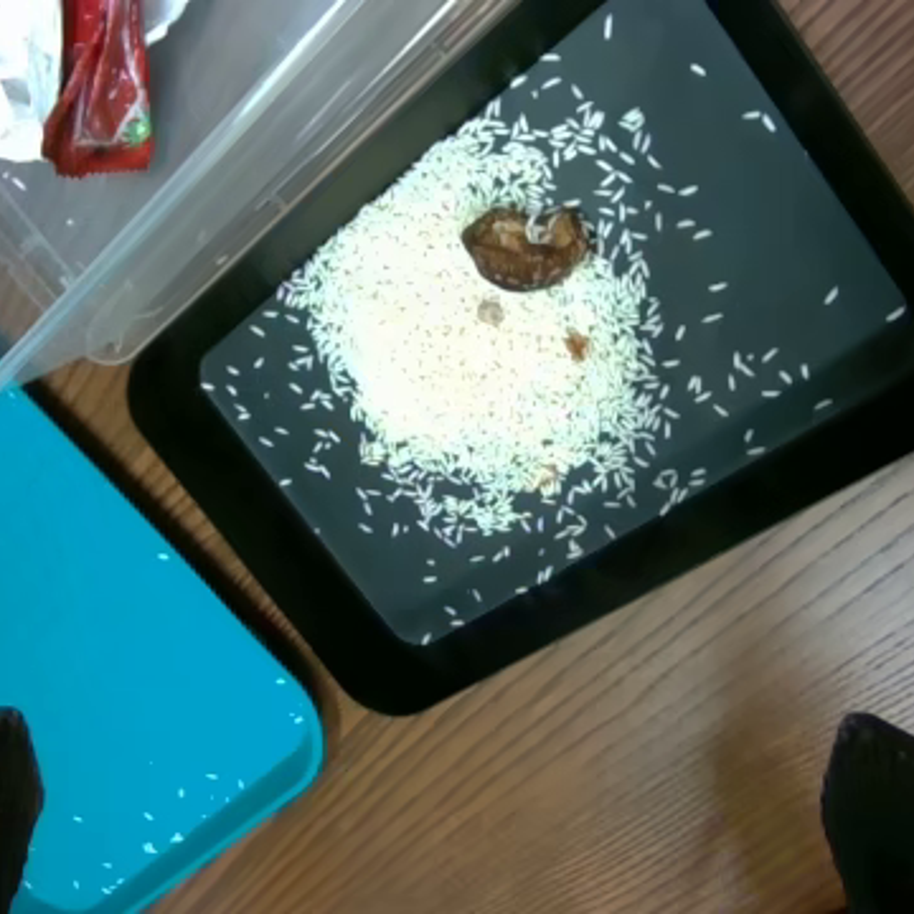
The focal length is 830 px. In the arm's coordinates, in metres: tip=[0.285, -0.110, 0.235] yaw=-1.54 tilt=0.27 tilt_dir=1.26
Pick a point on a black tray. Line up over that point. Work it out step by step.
Black tray: at (905, 364)
Spot straight below the gripper: (592, 345)
Offset right in the image ≈ 0.108 m
Offset up in the image ≈ 0.001 m
Image right, in the arm's axes = (cos(yaw), sin(yaw)) = (cos(-1.54), sin(-1.54)) = (0.031, -1.000)
Image up, in the arm's axes = (-sin(yaw), cos(yaw)) = (1.000, 0.031)
Move = offset right × image right + offset up × image up = 0.108 × (0.031, -1.000) + 0.001 × (1.000, 0.031) = (0.004, -0.108) m
New position = tip + move = (0.285, -0.110) + (0.004, -0.108) = (0.289, -0.218) m
Length of the move = √(0.004² + (-0.108)²) = 0.108 m
Lined up to begin with (within 0.02 m)? 0.108 ≥ 0.02, so no
